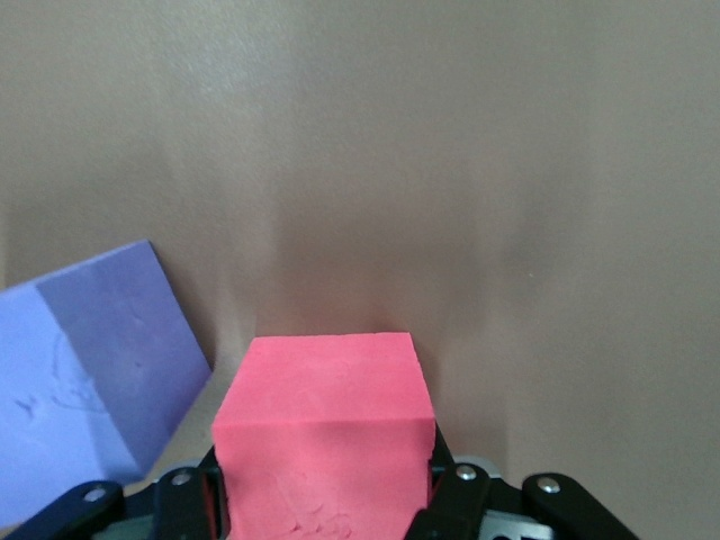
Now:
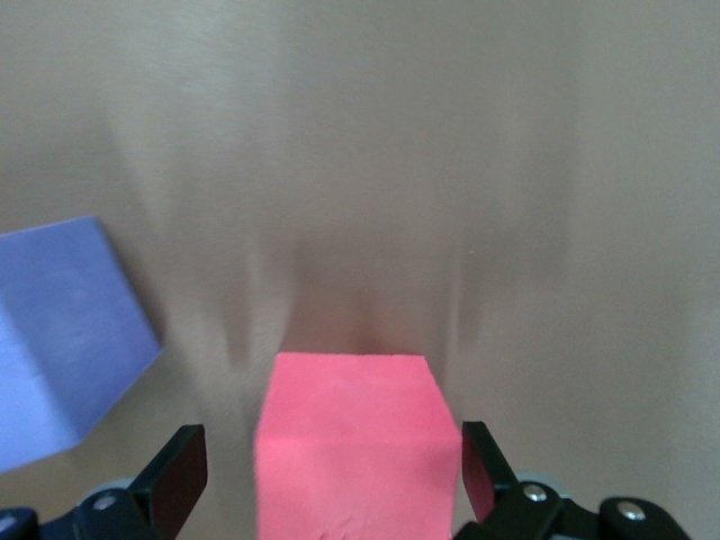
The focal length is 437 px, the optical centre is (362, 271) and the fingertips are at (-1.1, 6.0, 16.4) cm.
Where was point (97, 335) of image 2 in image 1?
[156, 364]
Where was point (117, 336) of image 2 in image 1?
[173, 363]
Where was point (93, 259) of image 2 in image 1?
[150, 285]
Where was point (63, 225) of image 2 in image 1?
[123, 252]
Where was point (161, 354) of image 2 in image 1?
[211, 377]
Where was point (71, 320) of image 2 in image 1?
[133, 351]
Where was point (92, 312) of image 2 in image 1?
[151, 340]
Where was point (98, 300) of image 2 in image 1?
[155, 328]
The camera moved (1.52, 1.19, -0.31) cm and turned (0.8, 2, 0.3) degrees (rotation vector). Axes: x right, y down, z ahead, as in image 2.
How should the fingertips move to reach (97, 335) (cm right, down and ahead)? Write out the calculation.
Match in image 1: (156, 364)
Lens distortion: small
Corrected for the turn = (156, 364) rotated by (-0.8, -2, -0.3) degrees = (137, 373)
Disparity in x = 137 - 97 = 40 px
Pixels from centre = 137 - 362 = -225 px
Depth = (focal length * move right - pixels from centre * move ahead) / disparity = (437 * 1.52 - (-225) * (-0.31)) / 40 = (664.24 - 69.75) / 40 = 594.49 / 40 = 14.9 cm
Right of the camera = (x - centre x) * depth / focal length = (97 - 362) * 14.9 / 437 = -9.0 cm
Down from the camera = (y - centre y) * depth / focal length = (335 - 271) * 14.9 / 437 = 2.2 cm
From the fingertips = (right, down, depth) - fingertips = (-9.0, 2.2, 14.9) - (-1.1, 6.0, 16.4) = (-7.9, -3.8, -1.5) cm
Between the fingers? no
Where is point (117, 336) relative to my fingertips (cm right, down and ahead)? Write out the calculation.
Match in image 1: (173, 363)
Lens distortion: small
Corrected for the turn = (173, 363) rotated by (-0.8, -2, -0.3) degrees = (154, 372)
Disparity in x = 154 - 117 = 37 px
Pixels from centre = 154 - 362 = -208 px
Depth = (focal length * move right - pixels from centre * move ahead) / disparity = (437 * 1.52 - (-208) * (-0.31)) / 37 = (664.24 - 64.48) / 37 = 599.76 / 37 = 16.2 cm
Right of the camera = (x - centre x) * depth / focal length = (117 - 362) * 16.2 / 437 = -9.1 cm
Down from the camera = (y - centre y) * depth / focal length = (336 - 271) * 16.2 / 437 = 2.4 cm
From the fingertips = (right, down, depth) - fingertips = (-9.1, 2.4, 16.2) - (-1.1, 6.0, 16.4) = (-8.0, -3.6, -0.2) cm
Between the fingers? no
